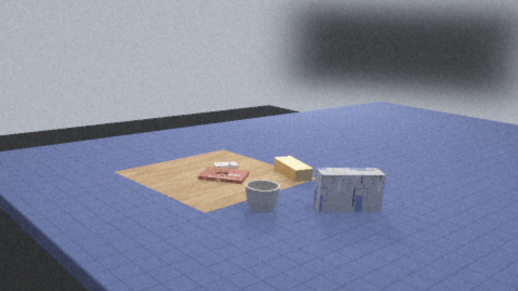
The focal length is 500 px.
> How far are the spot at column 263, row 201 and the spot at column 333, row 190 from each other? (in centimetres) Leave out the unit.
13
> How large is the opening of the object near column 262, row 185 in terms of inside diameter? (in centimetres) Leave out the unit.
6
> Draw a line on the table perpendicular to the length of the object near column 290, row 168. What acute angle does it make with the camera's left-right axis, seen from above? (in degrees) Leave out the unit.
25
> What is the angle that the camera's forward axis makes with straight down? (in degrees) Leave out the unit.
76
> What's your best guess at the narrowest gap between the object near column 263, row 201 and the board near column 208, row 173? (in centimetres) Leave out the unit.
10
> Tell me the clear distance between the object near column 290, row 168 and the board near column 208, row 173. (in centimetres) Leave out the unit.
7
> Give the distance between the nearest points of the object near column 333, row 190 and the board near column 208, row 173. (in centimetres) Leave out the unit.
16
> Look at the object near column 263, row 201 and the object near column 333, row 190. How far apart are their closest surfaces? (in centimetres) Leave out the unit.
7
